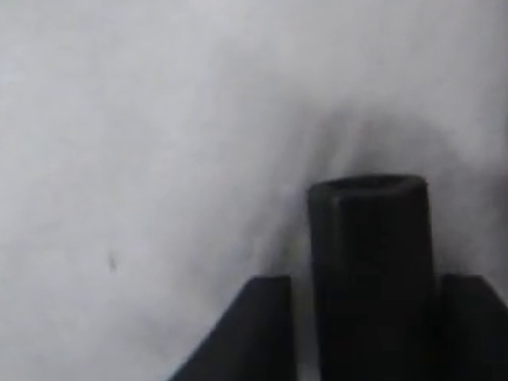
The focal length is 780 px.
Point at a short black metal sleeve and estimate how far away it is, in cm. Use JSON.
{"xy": [372, 243], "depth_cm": 10.5}
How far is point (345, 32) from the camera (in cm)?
12.1
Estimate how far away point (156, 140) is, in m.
0.123
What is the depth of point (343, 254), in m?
0.106
